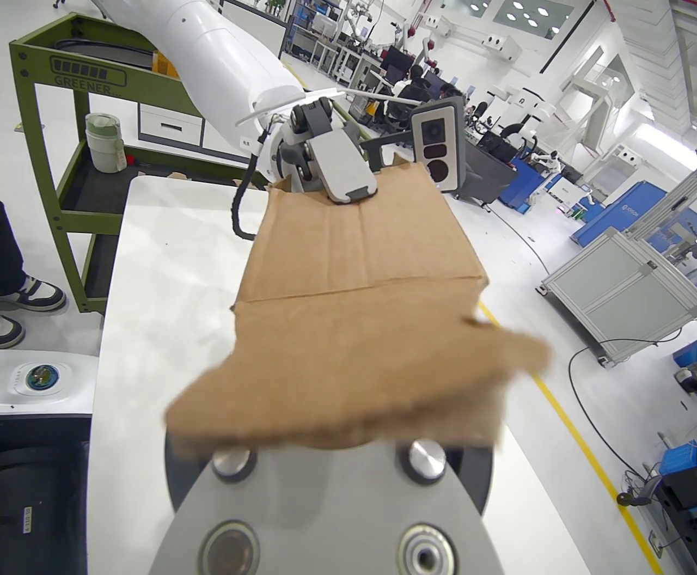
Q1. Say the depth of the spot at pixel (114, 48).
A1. 562 millimeters from the camera.

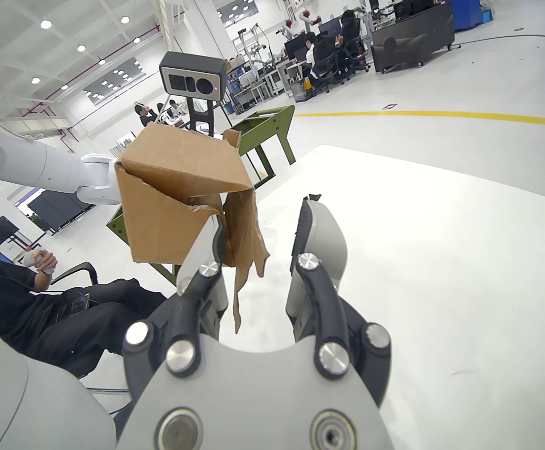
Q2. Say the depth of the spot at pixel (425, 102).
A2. 2018 millimeters from the camera.

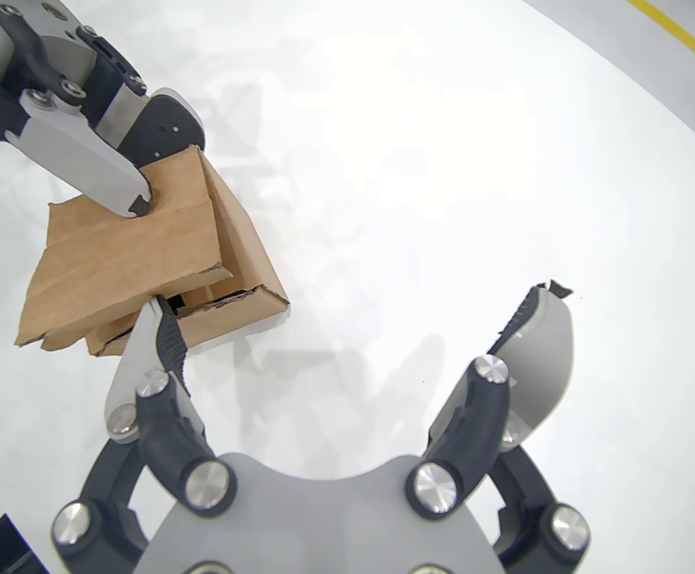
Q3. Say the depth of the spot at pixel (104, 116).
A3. 142 millimeters from the camera.

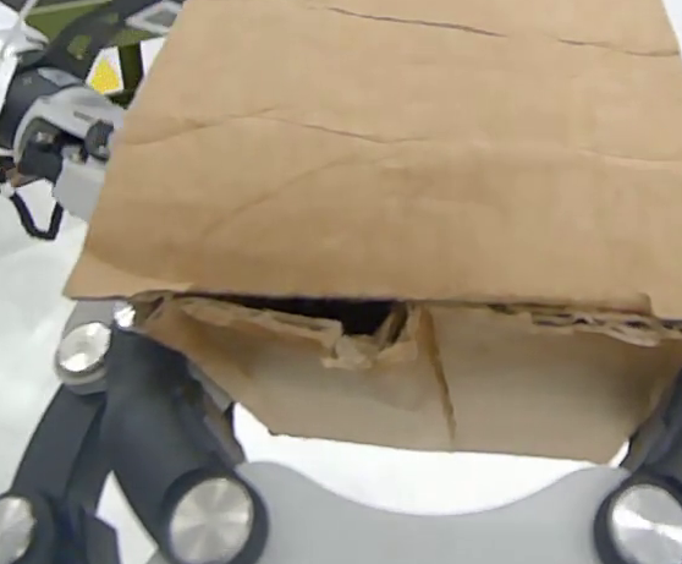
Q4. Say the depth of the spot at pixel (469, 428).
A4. 105 millimeters from the camera.

